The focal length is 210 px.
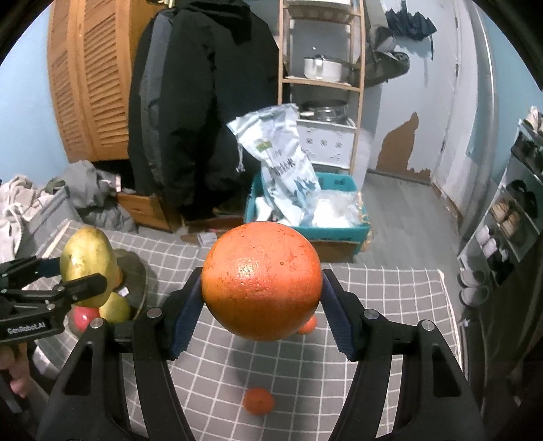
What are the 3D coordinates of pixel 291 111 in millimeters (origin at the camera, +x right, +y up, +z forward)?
(86, 322, 565)

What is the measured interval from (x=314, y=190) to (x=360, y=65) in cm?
48.3

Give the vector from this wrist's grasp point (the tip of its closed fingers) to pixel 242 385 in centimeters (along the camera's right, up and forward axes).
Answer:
(-3.4, -22.5, 12.3)

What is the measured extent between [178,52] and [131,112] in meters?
0.268

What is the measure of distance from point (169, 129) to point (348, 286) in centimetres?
59.4

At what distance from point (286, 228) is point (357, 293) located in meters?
0.342

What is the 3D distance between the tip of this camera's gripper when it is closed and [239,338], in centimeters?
25.6

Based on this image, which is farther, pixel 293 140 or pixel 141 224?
pixel 141 224

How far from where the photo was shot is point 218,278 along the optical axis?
0.092 metres

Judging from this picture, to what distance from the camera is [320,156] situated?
0.722 m

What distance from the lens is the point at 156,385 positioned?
39 millimetres

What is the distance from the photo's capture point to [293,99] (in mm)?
874

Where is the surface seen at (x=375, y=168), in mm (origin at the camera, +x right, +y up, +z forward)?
(917, 411, 1490)

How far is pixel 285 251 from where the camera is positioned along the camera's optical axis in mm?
96

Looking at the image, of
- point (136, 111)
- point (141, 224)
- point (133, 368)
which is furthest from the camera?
point (141, 224)

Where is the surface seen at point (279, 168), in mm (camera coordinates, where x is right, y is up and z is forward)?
(44, 139, 557)

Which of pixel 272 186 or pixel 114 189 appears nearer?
pixel 272 186

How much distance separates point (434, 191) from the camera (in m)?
1.327

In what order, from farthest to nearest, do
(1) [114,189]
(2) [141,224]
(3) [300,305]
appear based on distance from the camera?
(2) [141,224] > (1) [114,189] > (3) [300,305]

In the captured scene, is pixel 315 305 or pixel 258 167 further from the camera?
pixel 258 167

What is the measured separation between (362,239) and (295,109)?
16.92 inches

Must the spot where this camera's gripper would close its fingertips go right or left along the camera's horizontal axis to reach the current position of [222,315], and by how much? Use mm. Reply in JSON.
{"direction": "left", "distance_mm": 20}

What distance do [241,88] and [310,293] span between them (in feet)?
2.030

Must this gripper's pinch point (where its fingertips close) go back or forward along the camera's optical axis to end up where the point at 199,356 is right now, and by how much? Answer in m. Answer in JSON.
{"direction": "forward", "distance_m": 0.152}

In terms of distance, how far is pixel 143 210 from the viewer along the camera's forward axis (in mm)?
932

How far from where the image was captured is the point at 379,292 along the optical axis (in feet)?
1.181

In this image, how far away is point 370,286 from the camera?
1.216ft
